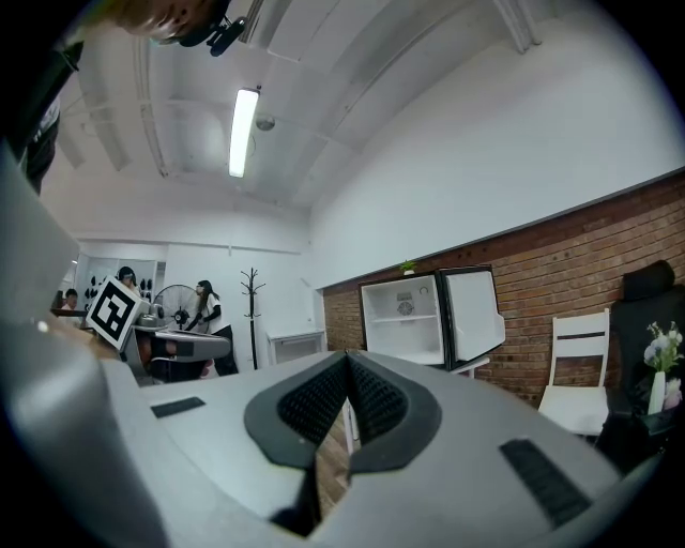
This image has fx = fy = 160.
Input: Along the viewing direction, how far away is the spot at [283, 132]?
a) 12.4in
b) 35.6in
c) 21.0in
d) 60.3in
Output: d
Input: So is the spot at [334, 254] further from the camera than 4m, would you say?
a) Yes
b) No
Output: b
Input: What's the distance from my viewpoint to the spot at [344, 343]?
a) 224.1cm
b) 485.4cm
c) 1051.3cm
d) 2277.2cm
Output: a
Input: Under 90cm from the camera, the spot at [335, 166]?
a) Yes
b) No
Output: b
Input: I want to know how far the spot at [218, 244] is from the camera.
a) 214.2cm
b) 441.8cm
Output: a
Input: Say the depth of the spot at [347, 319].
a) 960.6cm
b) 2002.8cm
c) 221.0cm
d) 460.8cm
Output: c
